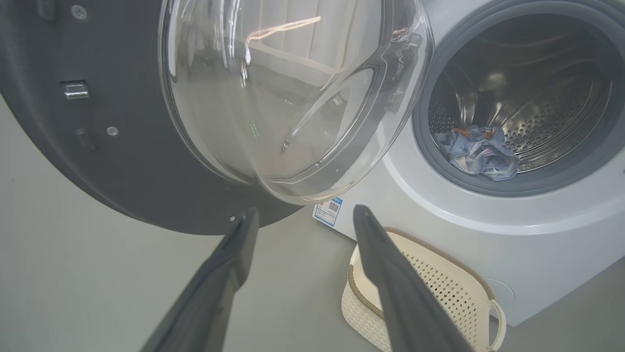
**Question:** The spot at pixel (x=69, y=143) and the spot at pixel (x=142, y=290): which is further from the camera? Return JSON.
**Answer:** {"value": "spot at pixel (x=142, y=290)"}

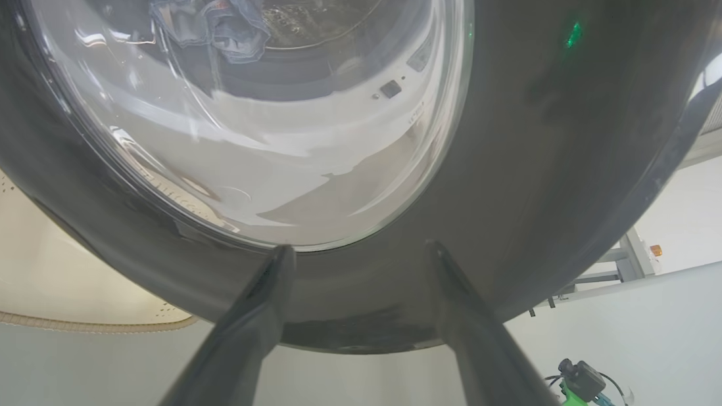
**Question:** The spot at pixel (x=12, y=338) and the spot at pixel (x=112, y=307): which is further from the camera? Return JSON.
**Answer:** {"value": "spot at pixel (x=112, y=307)"}

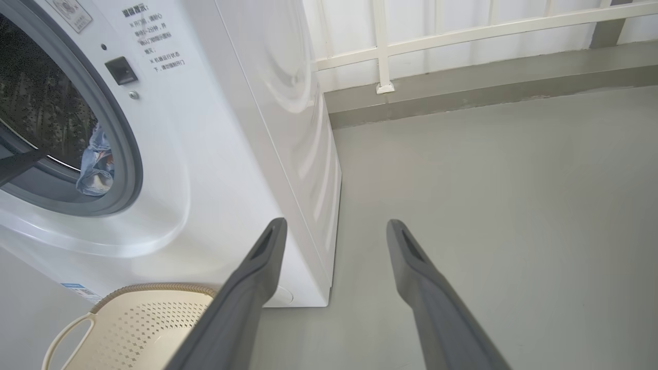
**Question:** The spot at pixel (x=82, y=63) and the spot at pixel (x=337, y=310): which is further from the camera? Return JSON.
**Answer:** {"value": "spot at pixel (x=337, y=310)"}

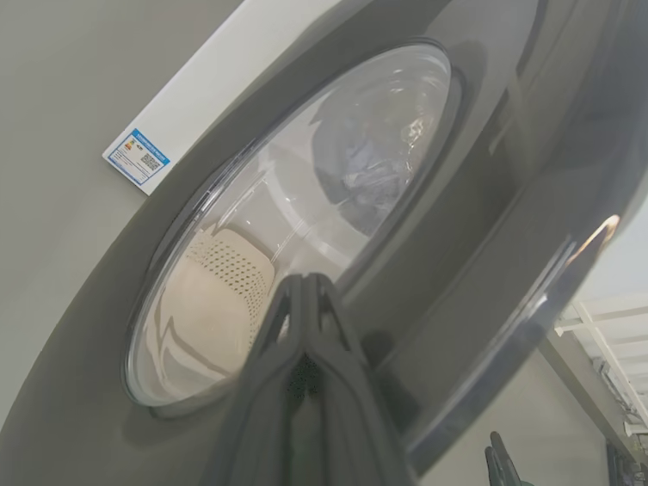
**Question:** The spot at pixel (x=618, y=335) and the spot at pixel (x=49, y=150): which is further from the camera? Return JSON.
**Answer:** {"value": "spot at pixel (x=618, y=335)"}

